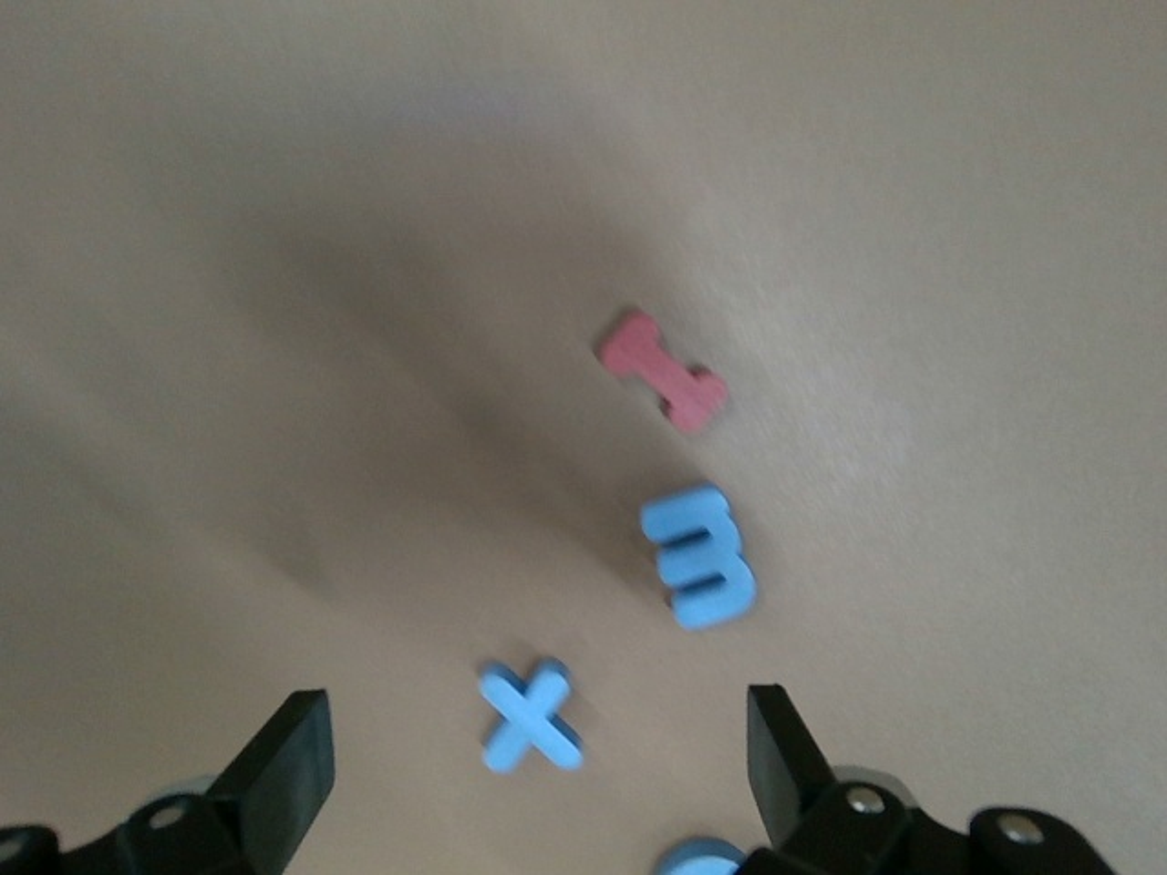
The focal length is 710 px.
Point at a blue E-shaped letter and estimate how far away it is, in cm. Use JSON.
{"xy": [701, 556], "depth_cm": 19.4}
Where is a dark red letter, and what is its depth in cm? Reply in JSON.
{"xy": [662, 370], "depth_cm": 18.3}
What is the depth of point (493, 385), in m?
0.192
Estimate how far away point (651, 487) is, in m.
0.196
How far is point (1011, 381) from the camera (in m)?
0.187
